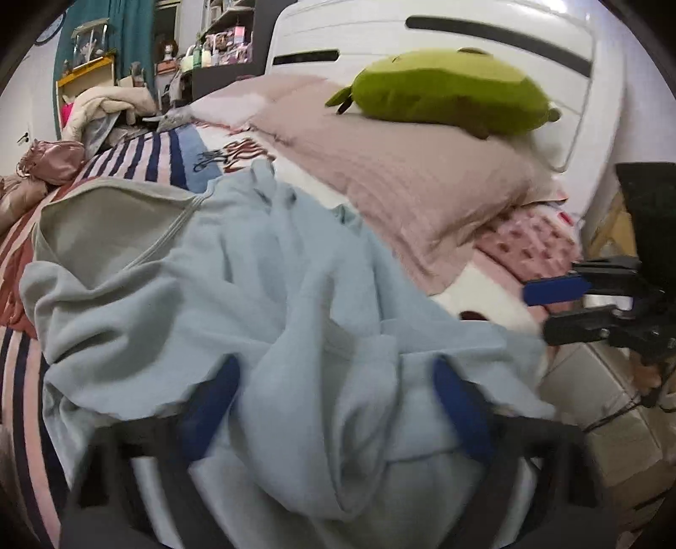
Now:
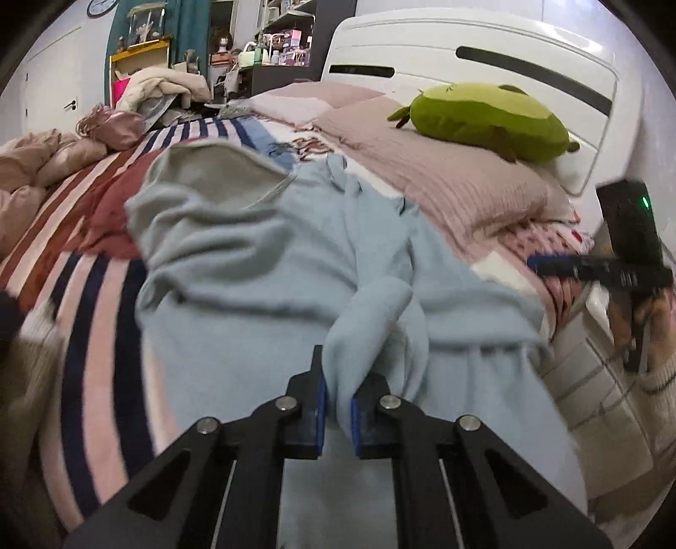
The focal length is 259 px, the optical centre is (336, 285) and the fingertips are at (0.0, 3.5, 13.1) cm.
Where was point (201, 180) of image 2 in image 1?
[81, 241]
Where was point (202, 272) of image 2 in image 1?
[81, 375]
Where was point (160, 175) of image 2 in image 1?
[37, 248]
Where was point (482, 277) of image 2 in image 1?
[456, 312]
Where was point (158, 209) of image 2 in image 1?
[37, 294]
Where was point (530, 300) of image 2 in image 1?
[524, 337]
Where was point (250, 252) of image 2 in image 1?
[123, 341]
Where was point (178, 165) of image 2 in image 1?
[55, 229]
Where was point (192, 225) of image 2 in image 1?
[66, 313]
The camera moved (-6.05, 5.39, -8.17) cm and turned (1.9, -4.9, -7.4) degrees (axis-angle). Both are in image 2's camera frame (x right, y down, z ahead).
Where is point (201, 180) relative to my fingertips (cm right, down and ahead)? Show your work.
In image 1: (81, 241)
Lens distortion: too large to triangulate
Estimated depth ≈ 24.9 cm
Right of the camera ≈ -15.4 cm
Down from the camera ≈ -11.9 cm
From the fingertips = (right, down, depth) - fingertips = (-15.4, -11.9, 24.9) - (0.0, 3.5, 13.1) = (-15.4, -15.4, 11.8) cm
Between the fingers? no
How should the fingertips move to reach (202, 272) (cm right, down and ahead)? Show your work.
In image 1: (81, 375)
Lens distortion: too large to triangulate
Estimated depth ≈ 19.8 cm
Right of the camera ≈ -11.3 cm
Down from the camera ≈ -1.1 cm
From the fingertips = (right, down, depth) - fingertips = (-11.3, -1.1, 19.8) - (0.0, 3.5, 13.1) = (-11.3, -4.6, 6.7) cm
Between the fingers? no
